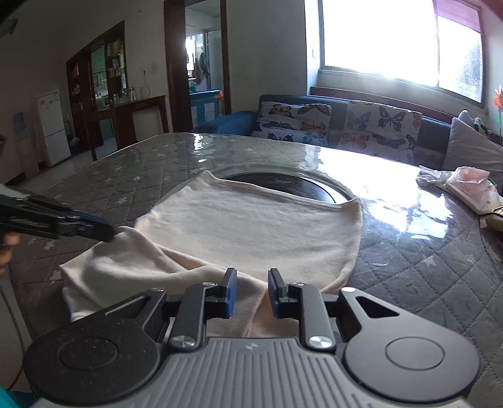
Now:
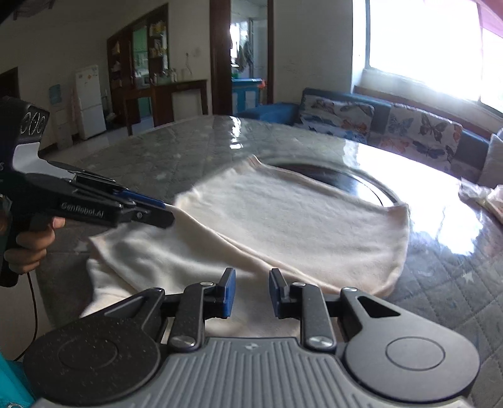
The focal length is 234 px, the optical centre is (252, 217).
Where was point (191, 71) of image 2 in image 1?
[149, 88]
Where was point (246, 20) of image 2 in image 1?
[201, 31]
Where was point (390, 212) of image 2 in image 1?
[342, 209]
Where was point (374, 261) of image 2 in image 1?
[326, 258]
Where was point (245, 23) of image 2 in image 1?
[201, 34]
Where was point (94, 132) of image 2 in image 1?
[59, 159]
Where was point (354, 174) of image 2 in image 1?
[307, 177]
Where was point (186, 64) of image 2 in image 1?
[144, 81]
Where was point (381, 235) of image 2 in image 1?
[334, 233]
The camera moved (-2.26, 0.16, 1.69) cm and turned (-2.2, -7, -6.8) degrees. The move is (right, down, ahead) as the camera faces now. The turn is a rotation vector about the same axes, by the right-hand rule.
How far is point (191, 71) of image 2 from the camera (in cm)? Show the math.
In image 1: (149, 88)
Lens distortion: too large to triangulate
Estimated depth ≈ 252.7 cm
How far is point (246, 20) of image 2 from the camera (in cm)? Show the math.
In image 1: (201, 31)
Lens distortion: too large to triangulate
Estimated depth ≈ 319.2 cm
